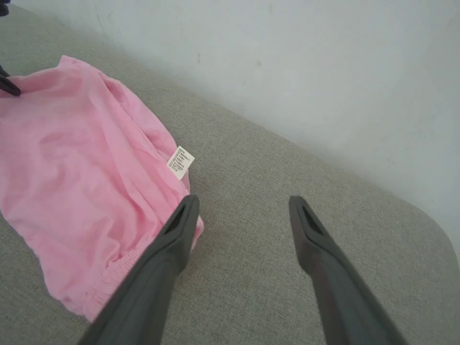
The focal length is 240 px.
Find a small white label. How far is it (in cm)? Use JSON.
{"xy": [180, 161], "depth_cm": 25.1}
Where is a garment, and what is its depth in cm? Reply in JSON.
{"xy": [69, 144], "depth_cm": 25.5}
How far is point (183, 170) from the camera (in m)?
0.247
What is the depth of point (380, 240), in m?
0.326
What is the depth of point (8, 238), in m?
0.199
